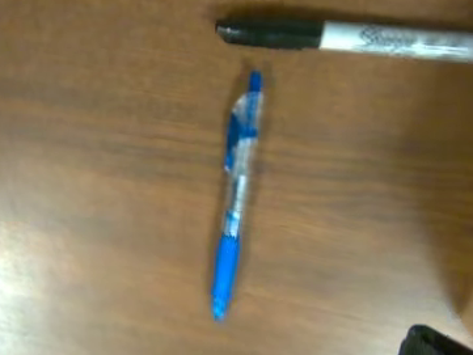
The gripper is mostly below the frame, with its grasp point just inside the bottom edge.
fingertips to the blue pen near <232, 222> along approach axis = 0.136 m
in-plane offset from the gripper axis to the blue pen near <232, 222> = Right by 0.021 m / down by 0.045 m
